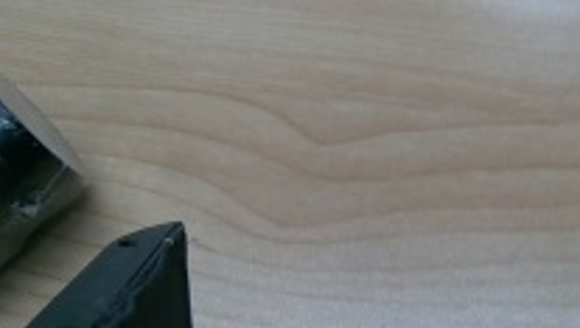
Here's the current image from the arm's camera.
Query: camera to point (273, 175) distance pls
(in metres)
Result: Somewhere near 0.156 metres.
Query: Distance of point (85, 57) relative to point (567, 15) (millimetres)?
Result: Just about 142 millimetres.
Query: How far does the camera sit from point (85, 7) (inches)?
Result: It's about 8.3 inches away.
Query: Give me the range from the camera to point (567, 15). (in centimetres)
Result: Close to 16.8 centimetres.
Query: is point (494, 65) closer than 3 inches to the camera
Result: No
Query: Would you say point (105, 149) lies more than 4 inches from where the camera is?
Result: Yes
